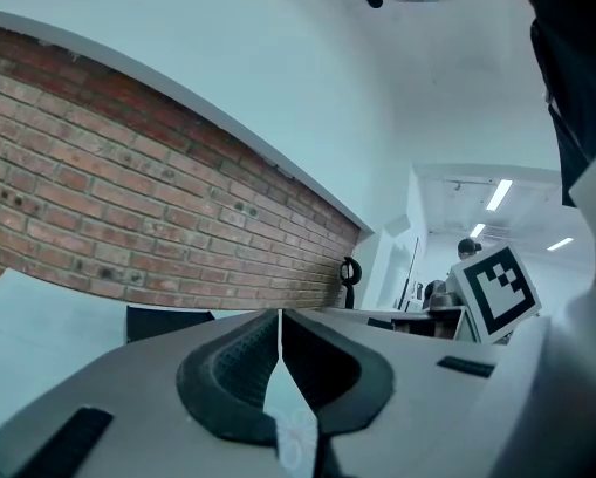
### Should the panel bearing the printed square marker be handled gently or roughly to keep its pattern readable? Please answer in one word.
Gently

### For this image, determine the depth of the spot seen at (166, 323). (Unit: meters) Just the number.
0.349

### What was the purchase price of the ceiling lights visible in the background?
The photo cannot tell.

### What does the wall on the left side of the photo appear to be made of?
The wall appears to be made of reddish-brown bricks.

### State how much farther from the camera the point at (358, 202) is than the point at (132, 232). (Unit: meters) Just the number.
0.729

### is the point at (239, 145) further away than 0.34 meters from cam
Yes.

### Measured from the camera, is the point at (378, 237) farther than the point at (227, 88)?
Yes.

